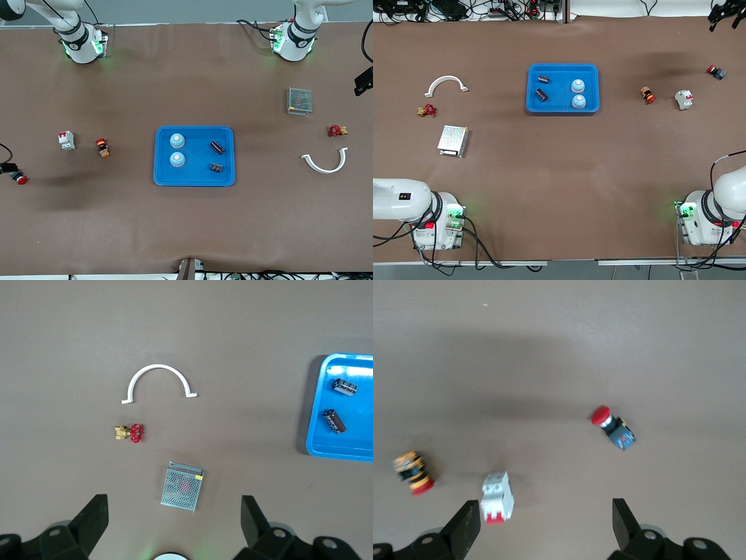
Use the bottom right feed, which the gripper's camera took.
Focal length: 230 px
The left-right offset of the red push button seen at (613, 428) with respect to the end effector is one hundred one millimetres to the right.
Of the orange-and-red button seen at (413, 472) and the white circuit breaker seen at (496, 497), the one with less distance to the fingertips is the white circuit breaker.
The approach-axis offset between the TCP and the red push button seen at (613, 428) is two hundred seventeen millimetres.
In the end effector frame, the vertical misalignment between the approach axis and the red push button seen at (613, 428) is twenty-two millimetres up.
